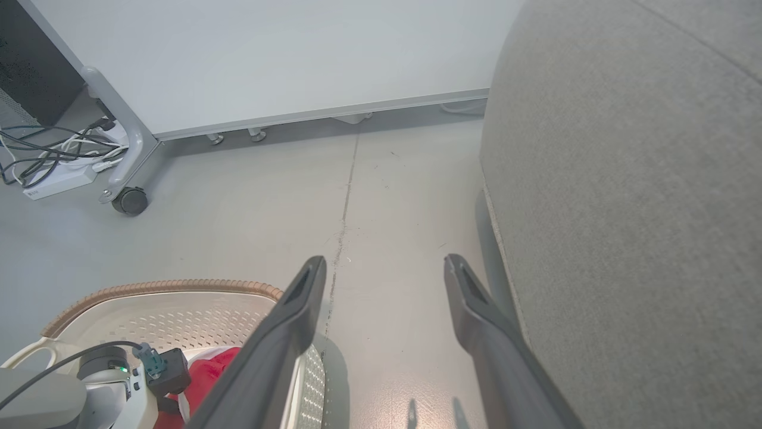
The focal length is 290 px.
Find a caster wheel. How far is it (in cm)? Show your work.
Location: (131, 201)
Edges: (122, 212), (142, 189)
Span in the image = sqrt((142 - 122)^2 + (212 - 189)^2) = 30 px
Physical span ≈ 5.8 cm
Depth = focal length * physical span / span in the image = 290 * 5.8 / 30 = 56.1 cm
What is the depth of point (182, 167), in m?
0.678
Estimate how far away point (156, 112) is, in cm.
60.0
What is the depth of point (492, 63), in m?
0.532
